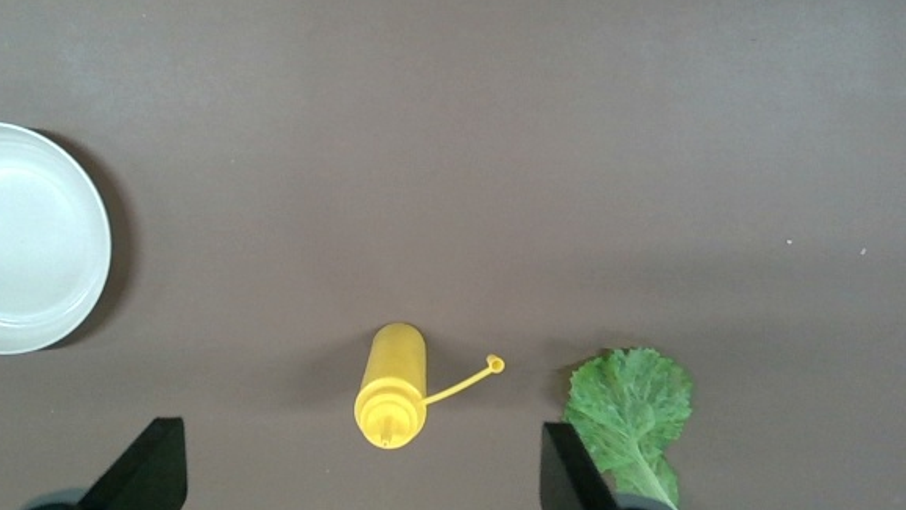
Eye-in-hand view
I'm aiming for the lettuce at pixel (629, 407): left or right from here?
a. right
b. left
a
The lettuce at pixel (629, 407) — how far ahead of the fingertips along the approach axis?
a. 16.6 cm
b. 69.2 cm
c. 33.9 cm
c
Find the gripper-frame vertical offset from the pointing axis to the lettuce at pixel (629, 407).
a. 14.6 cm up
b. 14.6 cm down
b
